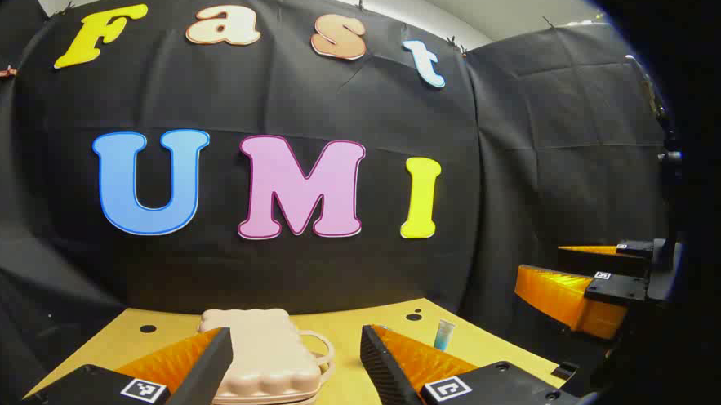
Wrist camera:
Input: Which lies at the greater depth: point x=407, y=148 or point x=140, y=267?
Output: point x=407, y=148
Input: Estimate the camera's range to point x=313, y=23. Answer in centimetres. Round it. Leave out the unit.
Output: 73
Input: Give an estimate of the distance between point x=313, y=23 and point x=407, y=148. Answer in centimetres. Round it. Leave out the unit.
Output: 62
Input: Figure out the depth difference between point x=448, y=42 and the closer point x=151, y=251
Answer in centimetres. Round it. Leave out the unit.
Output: 48
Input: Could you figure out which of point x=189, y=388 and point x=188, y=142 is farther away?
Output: point x=188, y=142
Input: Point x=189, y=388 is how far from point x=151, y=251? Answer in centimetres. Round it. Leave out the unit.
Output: 73
